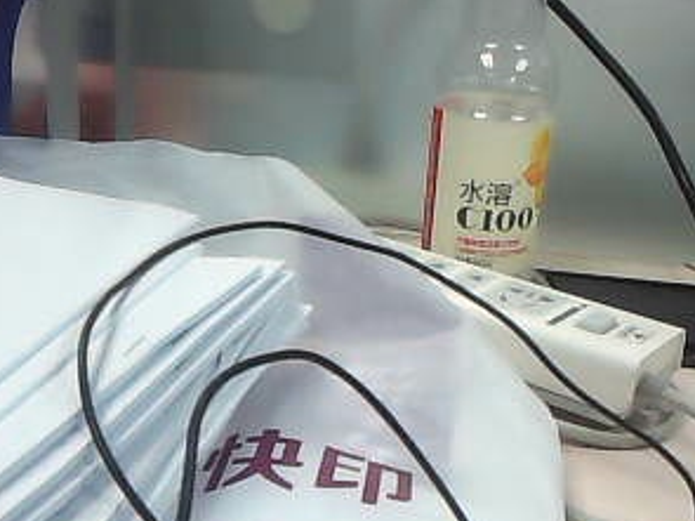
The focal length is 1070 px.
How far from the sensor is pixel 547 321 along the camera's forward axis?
471 mm

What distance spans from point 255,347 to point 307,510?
0.070 metres

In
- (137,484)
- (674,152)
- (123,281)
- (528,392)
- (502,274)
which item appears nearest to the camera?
(137,484)

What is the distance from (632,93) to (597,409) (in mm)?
222

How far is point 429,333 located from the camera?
1.430 feet

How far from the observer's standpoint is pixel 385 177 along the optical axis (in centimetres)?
66.3

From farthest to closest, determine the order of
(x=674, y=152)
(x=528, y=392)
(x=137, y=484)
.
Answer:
(x=674, y=152) > (x=528, y=392) > (x=137, y=484)

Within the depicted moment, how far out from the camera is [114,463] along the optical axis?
0.290 meters

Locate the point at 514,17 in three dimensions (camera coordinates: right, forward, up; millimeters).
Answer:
(82, 534, 118)

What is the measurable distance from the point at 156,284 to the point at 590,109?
14.02 inches

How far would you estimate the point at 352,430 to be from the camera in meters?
0.389

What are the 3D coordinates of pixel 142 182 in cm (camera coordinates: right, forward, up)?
(-8.7, 47.2, 3.3)

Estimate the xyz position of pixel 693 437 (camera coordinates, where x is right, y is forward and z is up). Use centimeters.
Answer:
(15.7, 47.3, -8.0)

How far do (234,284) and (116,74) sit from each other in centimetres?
26.4

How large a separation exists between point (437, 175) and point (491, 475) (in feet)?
0.719

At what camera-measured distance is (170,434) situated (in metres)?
0.324

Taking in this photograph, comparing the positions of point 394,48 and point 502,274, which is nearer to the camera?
point 502,274

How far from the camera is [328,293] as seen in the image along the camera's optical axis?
44.1 centimetres

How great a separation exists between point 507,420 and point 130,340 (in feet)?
0.492

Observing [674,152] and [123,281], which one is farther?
[674,152]

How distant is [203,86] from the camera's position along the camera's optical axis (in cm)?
64.5

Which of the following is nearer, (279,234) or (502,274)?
(279,234)

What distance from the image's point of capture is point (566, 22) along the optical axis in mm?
603
